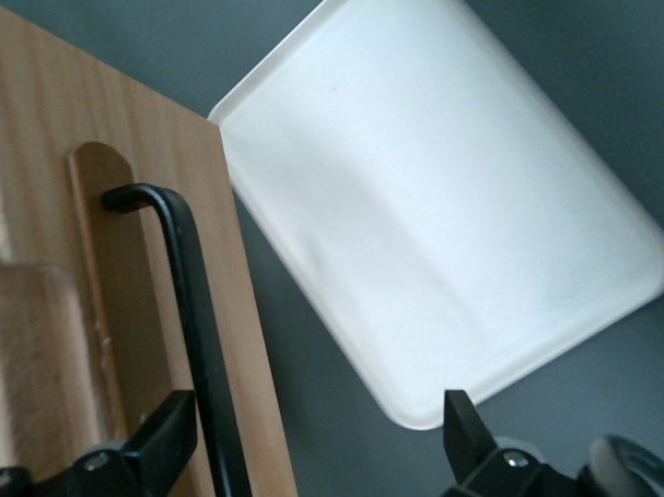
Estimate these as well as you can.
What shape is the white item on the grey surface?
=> A rectangle with rounded corners
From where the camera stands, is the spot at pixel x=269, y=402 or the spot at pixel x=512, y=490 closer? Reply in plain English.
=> From the camera's viewpoint, the closer of the spot at pixel x=269, y=402 and the spot at pixel x=512, y=490 is the spot at pixel x=512, y=490.
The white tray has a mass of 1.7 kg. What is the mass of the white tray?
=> 1.7 kg
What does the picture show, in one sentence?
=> It shows an empty white tray on a dark grey-blue surface beside a wooden panel with a black handle, with black gripper parts at the bottom.
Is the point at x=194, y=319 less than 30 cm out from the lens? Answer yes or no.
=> Yes
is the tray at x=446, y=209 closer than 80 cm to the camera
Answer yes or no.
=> Yes
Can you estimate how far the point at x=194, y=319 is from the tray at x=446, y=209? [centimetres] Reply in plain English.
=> The point at x=194, y=319 lies at a distance from the tray at x=446, y=209 of about 28.2 cm.
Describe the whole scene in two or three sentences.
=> A plain white tray with rounded corners lies at an angle on a dark grey-blue surface. To the left is a light wooden panel with a black bar handle mounted on a darker wooden strip. Black gripper parts with metal screws reach in from the bottom edge.
